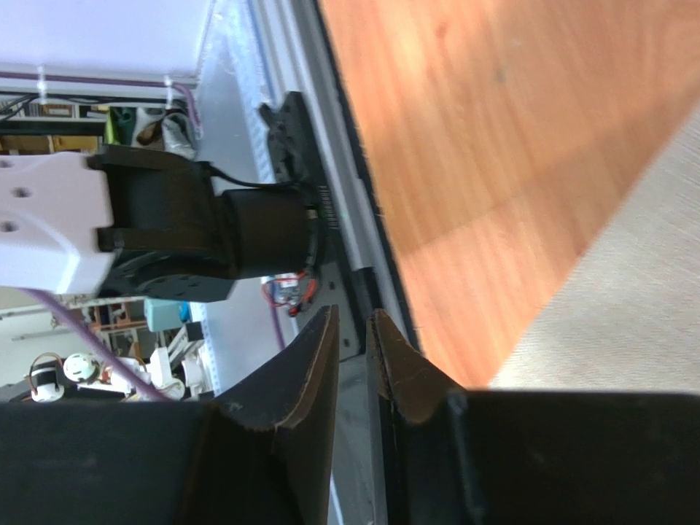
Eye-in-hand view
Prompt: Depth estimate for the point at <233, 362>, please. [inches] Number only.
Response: 23.5

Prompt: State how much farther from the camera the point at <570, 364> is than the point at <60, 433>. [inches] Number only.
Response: 5.8

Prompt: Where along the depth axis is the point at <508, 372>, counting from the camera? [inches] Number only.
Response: 8.2

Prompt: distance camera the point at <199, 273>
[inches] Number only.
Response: 10.7

